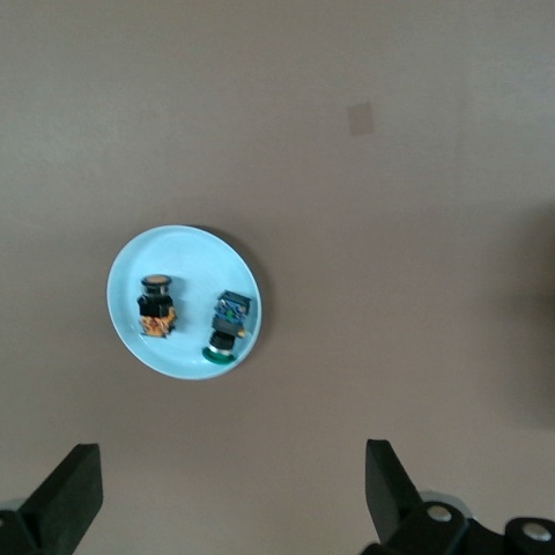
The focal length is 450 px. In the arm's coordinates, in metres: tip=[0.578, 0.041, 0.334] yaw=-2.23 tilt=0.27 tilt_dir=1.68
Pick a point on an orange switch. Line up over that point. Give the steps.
Orange switch: pixel (155, 309)
Where the gripper would land: (316, 254)
Offset right in the picture ≈ -0.177 m
Offset up in the picture ≈ -0.059 m
Picture right, in the arm's axes = (cos(yaw), sin(yaw)) = (cos(-2.23), sin(-2.23)) = (-0.612, -0.790)
Picture up, in the arm's axes = (-sin(yaw), cos(yaw)) = (0.790, -0.612)
Move = offset right × picture right + offset up × picture up = -0.177 × (-0.612, -0.790) + (-0.059) × (0.790, -0.612) = (0.062, 0.176) m
New position = tip + move = (0.578, 0.041) + (0.062, 0.176) = (0.640, 0.217) m
Length of the move = √(0.062² + 0.176²) = 0.187 m
Lined up to begin with (within 0.02 m)? 0.187 ≥ 0.02, so no
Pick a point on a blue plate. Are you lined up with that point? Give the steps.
Blue plate: pixel (128, 306)
Where the gripper would land: (316, 254)
Offset right in the picture ≈ -0.225 m
Offset up in the picture ≈ -0.067 m
Picture right, in the arm's axes = (cos(yaw), sin(yaw)) = (cos(-2.23), sin(-2.23)) = (-0.612, -0.790)
Picture up, in the arm's axes = (-sin(yaw), cos(yaw)) = (0.790, -0.612)
Move = offset right × picture right + offset up × picture up = -0.225 × (-0.612, -0.790) + (-0.067) × (0.790, -0.612) = (0.085, 0.219) m
New position = tip + move = (0.578, 0.041) + (0.085, 0.219) = (0.663, 0.260) m
Length of the move = √(0.085² + 0.219²) = 0.235 m
Lined up (within 0.02 m)? 0.235 ≥ 0.02, so no
